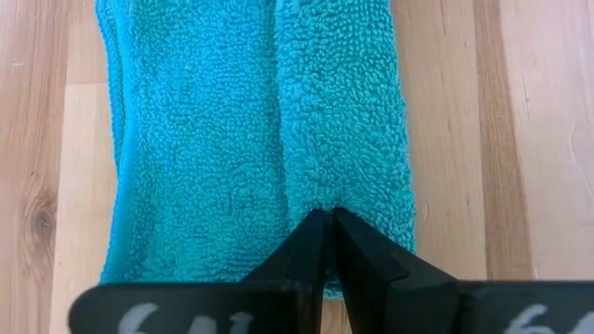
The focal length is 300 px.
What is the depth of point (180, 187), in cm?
11.3
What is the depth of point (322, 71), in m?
0.109
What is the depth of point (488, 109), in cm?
11.1
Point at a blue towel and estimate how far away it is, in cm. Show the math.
Pixel: (258, 117)
Edges: (114, 141), (406, 136)
Size in pixels = sqrt((406 - 114)^2 + (141 - 136)^2) = 292 px
Actual size: about 11.3 cm
Distance from the camera = focal length * actual size / size in pixels = 300 * 11.3 / 292 = 11.6 cm
